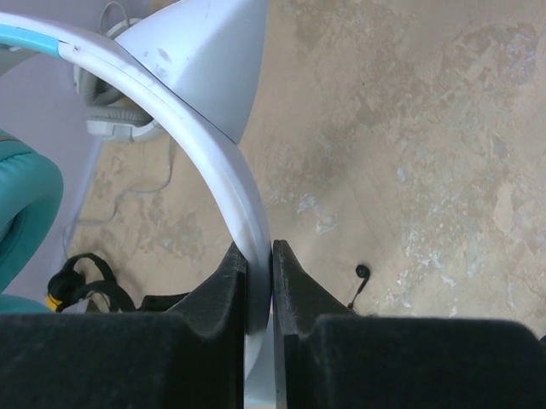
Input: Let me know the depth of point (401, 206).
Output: Approx. 42.6cm
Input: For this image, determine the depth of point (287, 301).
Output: Approx. 8.5cm
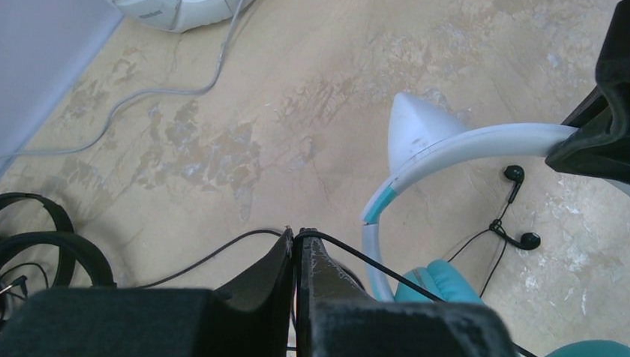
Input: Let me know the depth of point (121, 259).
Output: Approx. 39.3cm
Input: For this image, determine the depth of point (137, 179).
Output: Approx. 40.8cm
